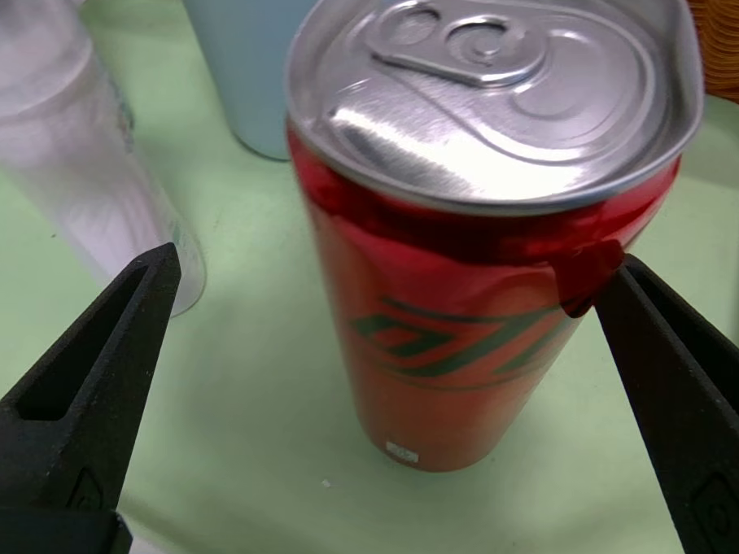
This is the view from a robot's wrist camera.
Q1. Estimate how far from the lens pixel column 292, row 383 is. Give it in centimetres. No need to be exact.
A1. Approx. 20 centimetres.

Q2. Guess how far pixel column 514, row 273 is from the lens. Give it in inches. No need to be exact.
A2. Approx. 3 inches.

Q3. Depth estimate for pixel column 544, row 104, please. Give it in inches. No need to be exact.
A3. Approx. 3 inches.

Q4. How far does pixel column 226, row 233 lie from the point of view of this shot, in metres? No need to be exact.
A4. Approx. 0.24 metres.

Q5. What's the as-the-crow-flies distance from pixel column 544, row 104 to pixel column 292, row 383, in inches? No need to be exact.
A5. Approx. 6 inches.

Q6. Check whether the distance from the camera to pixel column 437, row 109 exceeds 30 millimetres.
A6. Yes.

